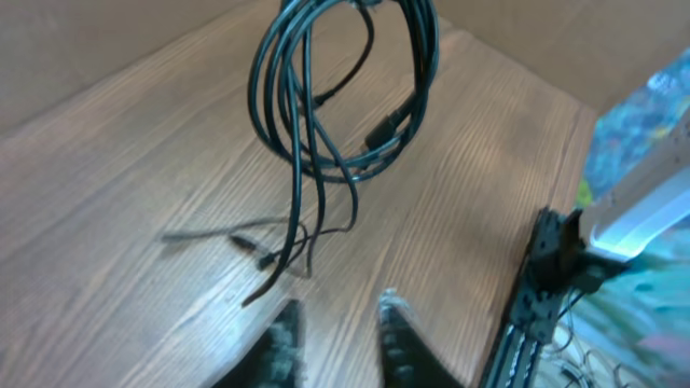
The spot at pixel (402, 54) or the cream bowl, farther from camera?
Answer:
Not visible.
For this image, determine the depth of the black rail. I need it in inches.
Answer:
20.8 inches.
